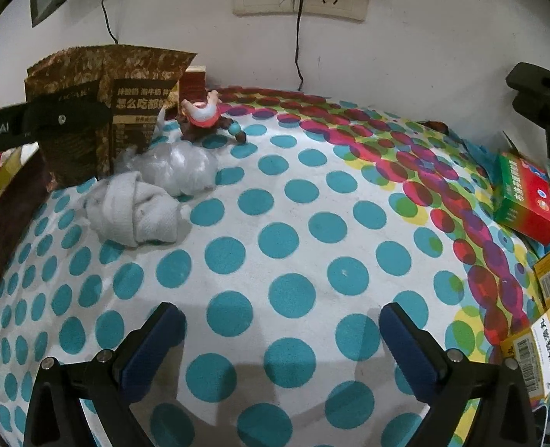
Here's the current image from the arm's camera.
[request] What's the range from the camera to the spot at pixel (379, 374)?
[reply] 3.5 in
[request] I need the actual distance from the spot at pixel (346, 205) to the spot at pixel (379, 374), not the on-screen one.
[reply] 4.3 in
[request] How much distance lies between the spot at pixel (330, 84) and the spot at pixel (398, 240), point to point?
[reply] 9.3 in
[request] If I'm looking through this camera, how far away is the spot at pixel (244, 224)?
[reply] 5.8 in
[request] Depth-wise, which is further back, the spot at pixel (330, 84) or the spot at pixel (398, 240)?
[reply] the spot at pixel (330, 84)
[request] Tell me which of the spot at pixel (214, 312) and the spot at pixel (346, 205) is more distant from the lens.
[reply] the spot at pixel (346, 205)
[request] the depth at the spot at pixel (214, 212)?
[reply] 6.1 in
